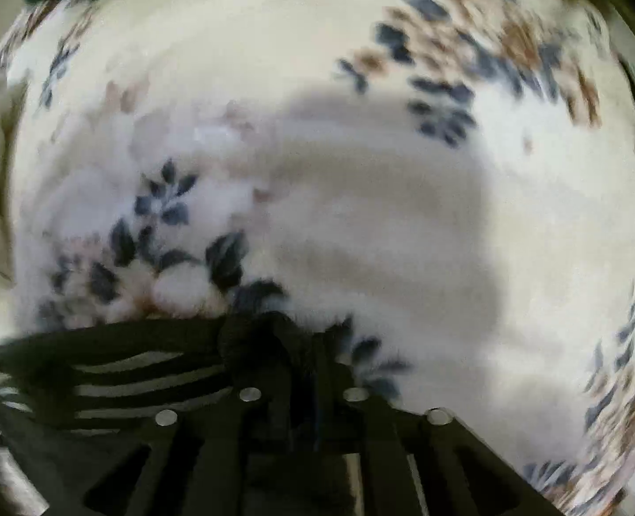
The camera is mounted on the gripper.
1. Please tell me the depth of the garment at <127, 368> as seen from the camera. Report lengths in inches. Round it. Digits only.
4
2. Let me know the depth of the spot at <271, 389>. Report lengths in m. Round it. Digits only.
0.08
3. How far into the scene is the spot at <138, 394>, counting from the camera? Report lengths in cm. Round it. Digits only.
9
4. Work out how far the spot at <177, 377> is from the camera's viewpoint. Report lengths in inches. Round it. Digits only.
4
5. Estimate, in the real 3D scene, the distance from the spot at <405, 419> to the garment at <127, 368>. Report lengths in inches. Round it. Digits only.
5
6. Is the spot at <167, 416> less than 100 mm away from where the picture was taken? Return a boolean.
True
